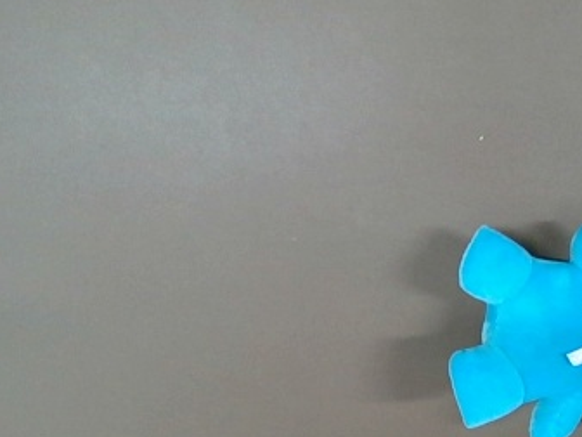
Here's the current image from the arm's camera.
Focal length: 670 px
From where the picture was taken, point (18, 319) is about 60 centimeters away.
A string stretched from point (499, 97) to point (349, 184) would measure 14 centimeters.
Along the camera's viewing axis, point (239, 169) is 55 centimeters out.
